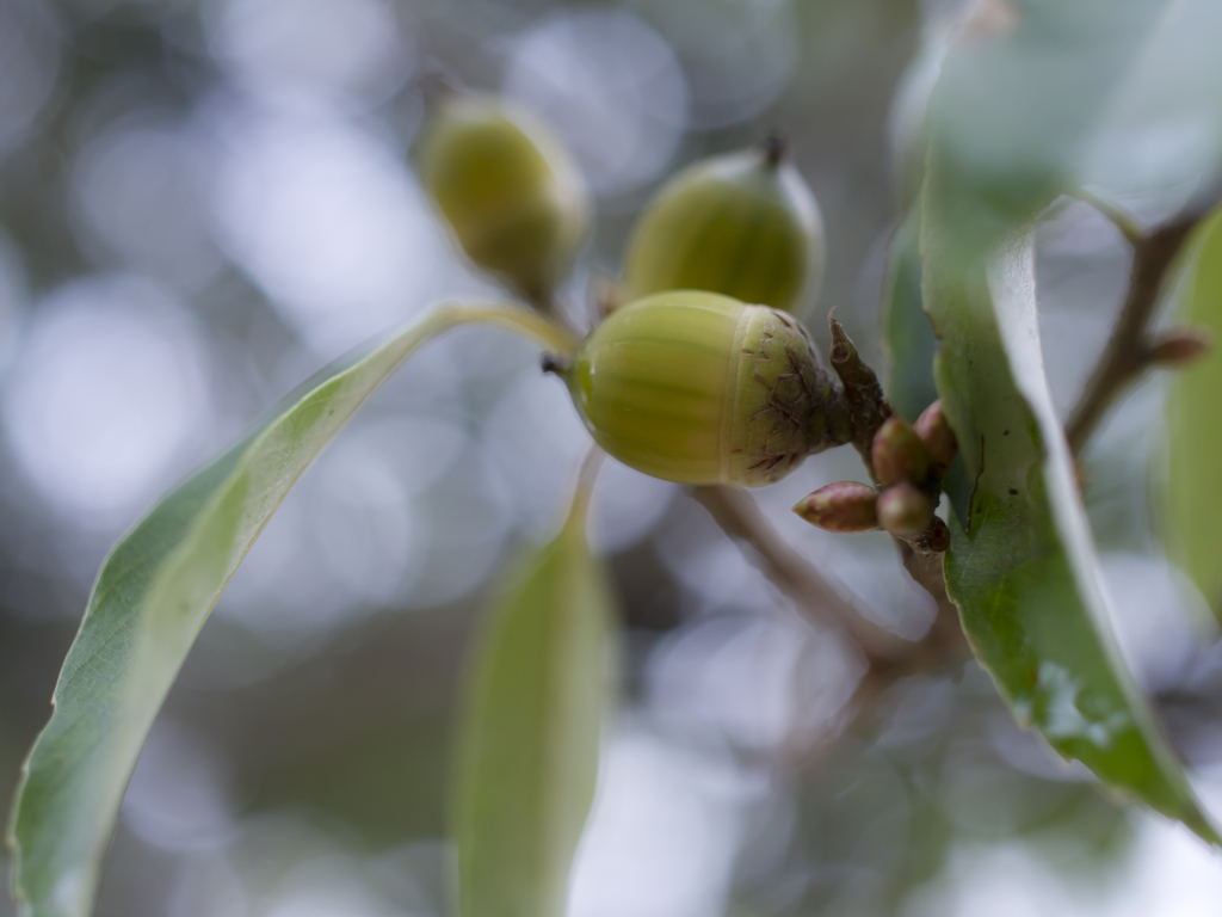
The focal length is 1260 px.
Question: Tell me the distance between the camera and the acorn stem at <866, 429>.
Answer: 0.081 meters

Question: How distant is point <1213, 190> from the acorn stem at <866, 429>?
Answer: 0.035 meters

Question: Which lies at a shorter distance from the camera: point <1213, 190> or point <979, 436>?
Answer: point <979, 436>

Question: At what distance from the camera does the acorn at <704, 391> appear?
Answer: 0.082 meters

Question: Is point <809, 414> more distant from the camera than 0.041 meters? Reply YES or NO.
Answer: YES

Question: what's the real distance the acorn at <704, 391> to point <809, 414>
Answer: 0.007 meters

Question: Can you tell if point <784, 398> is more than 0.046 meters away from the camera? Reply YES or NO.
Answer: YES

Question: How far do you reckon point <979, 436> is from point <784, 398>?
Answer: 0.015 meters

